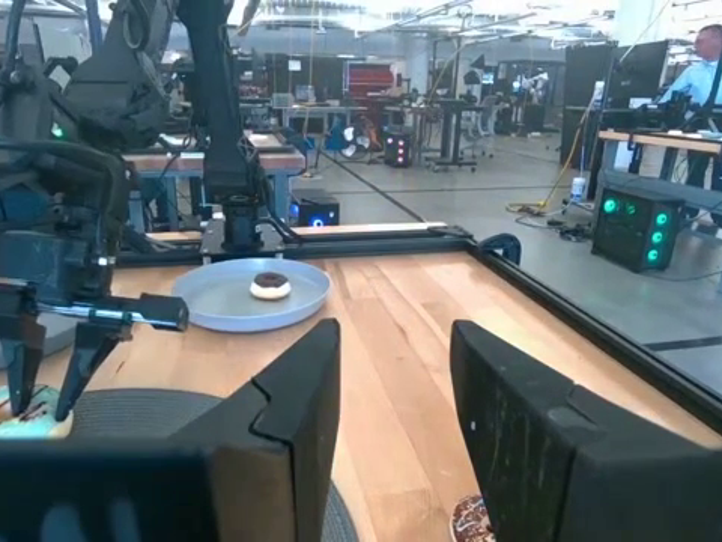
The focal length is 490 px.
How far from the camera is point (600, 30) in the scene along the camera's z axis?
14.130 ft

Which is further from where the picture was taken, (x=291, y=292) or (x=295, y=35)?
(x=295, y=35)

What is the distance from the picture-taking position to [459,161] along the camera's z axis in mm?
4900

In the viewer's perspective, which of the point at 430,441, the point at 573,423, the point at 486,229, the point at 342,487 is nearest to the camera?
the point at 573,423

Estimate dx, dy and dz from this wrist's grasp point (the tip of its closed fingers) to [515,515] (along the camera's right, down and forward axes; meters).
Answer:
(0.017, 0.020, -0.034)

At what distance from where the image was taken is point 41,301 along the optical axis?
1.074 feet

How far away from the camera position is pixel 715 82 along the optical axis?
311.8cm

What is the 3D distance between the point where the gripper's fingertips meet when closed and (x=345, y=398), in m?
0.318

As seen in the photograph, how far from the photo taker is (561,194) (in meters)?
4.474

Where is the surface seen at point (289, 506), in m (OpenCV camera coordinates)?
(-0.009, 0.029, 0.060)

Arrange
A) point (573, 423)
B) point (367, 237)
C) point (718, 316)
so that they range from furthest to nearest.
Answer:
point (718, 316), point (367, 237), point (573, 423)

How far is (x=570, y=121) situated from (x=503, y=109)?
27.77 inches

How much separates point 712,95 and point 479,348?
3911mm

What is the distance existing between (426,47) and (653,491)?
491.0 centimetres

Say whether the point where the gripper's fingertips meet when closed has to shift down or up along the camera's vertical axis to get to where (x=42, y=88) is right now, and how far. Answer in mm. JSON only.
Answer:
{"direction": "up", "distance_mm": 142}

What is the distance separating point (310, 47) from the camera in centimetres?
429.8

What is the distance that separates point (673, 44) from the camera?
3.552 meters

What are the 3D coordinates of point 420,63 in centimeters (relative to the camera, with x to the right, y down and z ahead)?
(54.7, -192.2, 450.8)

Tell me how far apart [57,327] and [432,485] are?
0.432 metres

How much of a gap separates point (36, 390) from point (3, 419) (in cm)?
3.5

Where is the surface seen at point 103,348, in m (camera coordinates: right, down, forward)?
(-0.196, 0.059, 0.360)

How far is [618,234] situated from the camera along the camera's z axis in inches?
139.81

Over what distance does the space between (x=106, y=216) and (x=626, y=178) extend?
156.22 inches

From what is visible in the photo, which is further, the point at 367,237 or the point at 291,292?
the point at 367,237

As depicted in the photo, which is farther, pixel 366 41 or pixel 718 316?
pixel 366 41

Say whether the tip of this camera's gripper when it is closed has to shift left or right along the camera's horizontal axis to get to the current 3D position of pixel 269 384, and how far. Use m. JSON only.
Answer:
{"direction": "left", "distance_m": 0.021}

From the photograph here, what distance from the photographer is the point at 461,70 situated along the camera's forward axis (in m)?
4.567
